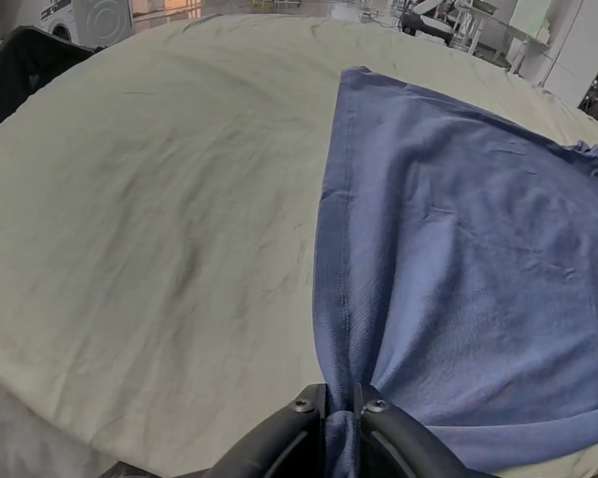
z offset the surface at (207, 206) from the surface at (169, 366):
71 millimetres
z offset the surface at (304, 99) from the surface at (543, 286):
152 millimetres
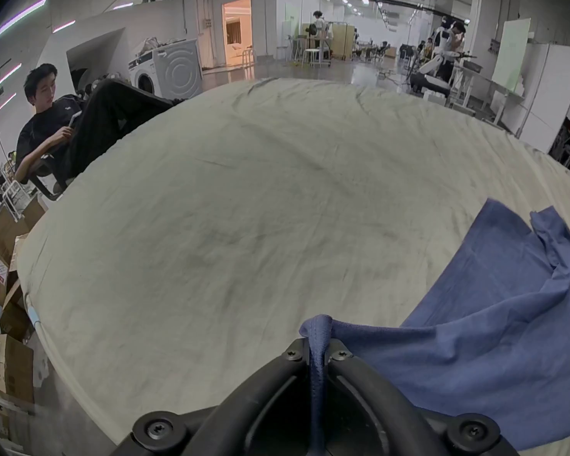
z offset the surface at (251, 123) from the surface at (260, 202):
189 millimetres
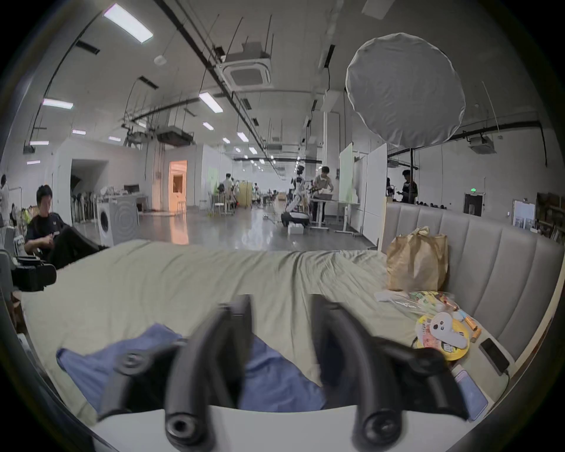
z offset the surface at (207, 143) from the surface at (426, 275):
6216 millimetres
